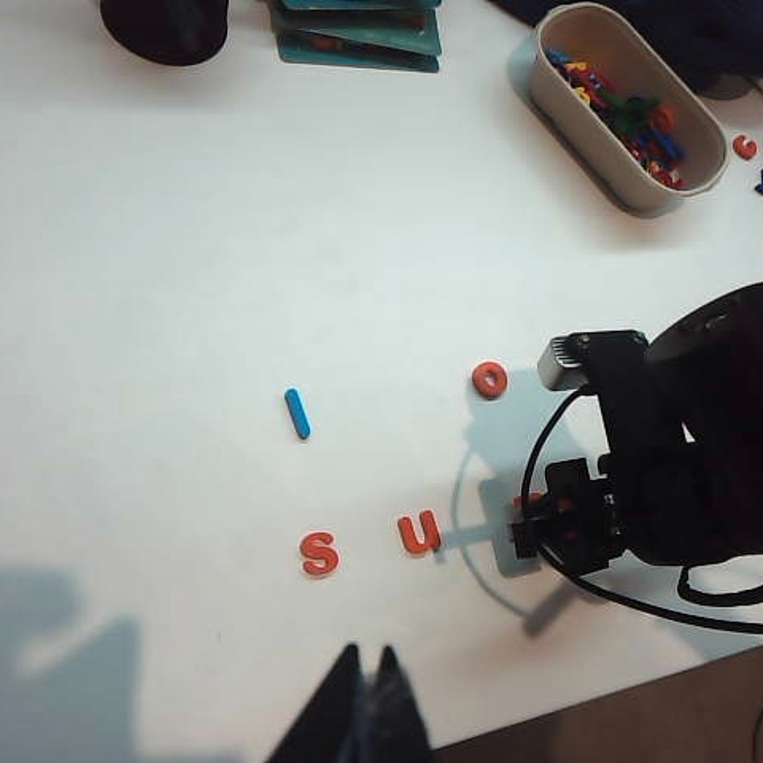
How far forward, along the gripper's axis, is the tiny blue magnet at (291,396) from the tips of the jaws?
12.4 in
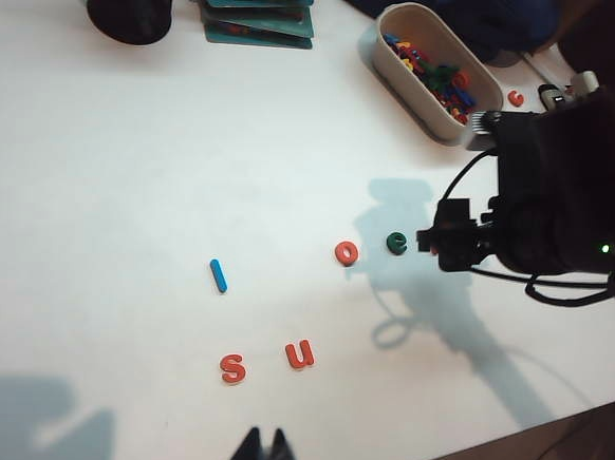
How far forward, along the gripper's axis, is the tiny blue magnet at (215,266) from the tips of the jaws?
12.3 in
